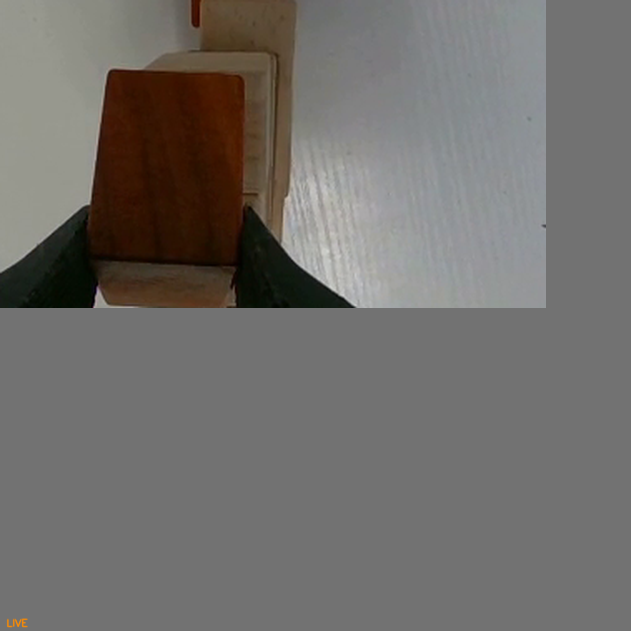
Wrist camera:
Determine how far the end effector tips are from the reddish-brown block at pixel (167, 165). 0.021m
